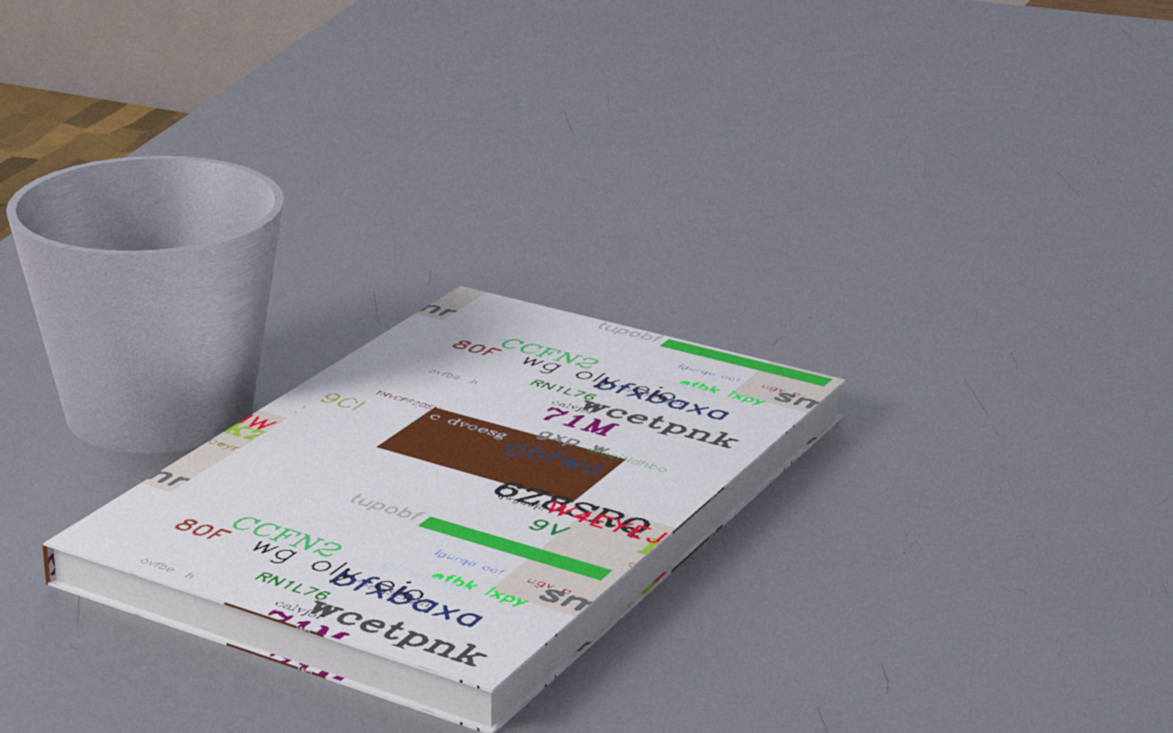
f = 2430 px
<question>What's the depth of the book at pixel (452, 502) in this frame?</question>
<answer>761 mm</answer>
<question>Find the depth of the cup at pixel (150, 311).</question>
<answer>789 mm</answer>
<question>Is the spot at (258, 368) at a shallower depth than the spot at (1127, 195)? Answer yes or no.</question>
<answer>yes</answer>
<question>I need to know: is the spot at (221, 364) over 610 mm from the camera? Answer yes or no.</question>
<answer>yes</answer>
<question>Quick one: depth of the spot at (327, 452)?</question>
<answer>792 mm</answer>
<question>What distance is the spot at (731, 279) from the camera at?</question>
<answer>966 mm</answer>
<question>Report the depth value at the spot at (643, 497).</question>
<answer>766 mm</answer>
